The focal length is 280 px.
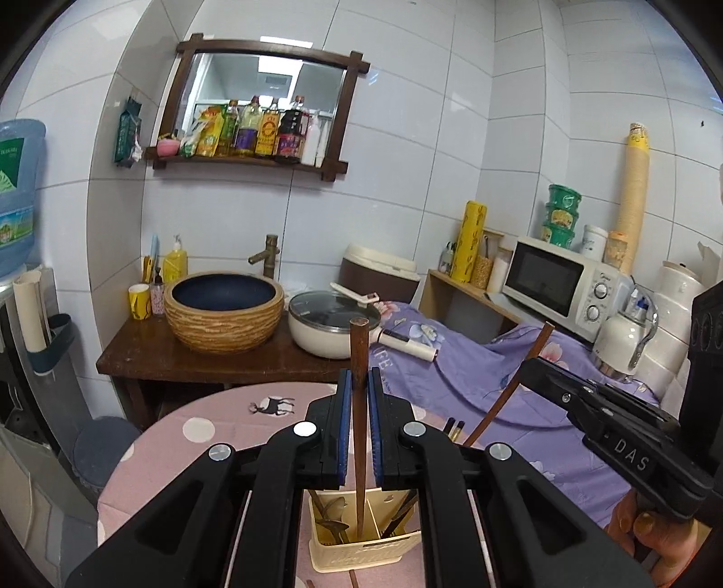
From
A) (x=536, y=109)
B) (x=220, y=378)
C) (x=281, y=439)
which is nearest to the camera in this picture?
(x=281, y=439)

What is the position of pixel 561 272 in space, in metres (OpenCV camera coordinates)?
(0.677, -0.108, 0.758)

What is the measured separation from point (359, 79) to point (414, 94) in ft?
0.844

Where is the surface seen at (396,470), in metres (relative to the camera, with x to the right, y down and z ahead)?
(0.009, 0.044, 0.064)

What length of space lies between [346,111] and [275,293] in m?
0.737

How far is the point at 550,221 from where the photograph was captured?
831mm

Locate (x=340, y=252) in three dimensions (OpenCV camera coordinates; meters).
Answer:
(-0.085, -0.213, 1.129)

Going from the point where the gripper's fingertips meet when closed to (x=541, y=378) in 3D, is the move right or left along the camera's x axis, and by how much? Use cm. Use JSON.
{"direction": "right", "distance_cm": 10.3}

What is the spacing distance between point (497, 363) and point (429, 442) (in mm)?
870

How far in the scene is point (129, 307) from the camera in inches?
28.82

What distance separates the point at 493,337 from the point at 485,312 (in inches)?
4.60

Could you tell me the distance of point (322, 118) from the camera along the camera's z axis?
89.2 centimetres

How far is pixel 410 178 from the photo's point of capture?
1.108 m

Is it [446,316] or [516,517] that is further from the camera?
[446,316]

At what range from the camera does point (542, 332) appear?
0.145 meters

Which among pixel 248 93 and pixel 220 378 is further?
pixel 248 93

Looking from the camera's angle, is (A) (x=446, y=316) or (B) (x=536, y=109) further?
(A) (x=446, y=316)

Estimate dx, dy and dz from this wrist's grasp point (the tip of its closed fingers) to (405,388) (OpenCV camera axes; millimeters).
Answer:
(133, 215, 664)

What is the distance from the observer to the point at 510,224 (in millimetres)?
1060

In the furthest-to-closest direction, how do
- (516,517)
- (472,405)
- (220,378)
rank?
(472,405) > (220,378) > (516,517)

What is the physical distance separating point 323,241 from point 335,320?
17.29 inches

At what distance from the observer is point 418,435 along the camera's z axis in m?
0.074

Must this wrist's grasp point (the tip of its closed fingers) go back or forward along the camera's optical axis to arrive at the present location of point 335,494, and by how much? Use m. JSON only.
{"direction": "forward", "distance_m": 0.126}

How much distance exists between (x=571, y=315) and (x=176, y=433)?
43.35 inches

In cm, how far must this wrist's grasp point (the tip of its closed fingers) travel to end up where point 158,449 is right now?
50.3

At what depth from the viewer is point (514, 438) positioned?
62.9 cm

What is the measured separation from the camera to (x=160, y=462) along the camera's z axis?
1.109 ft
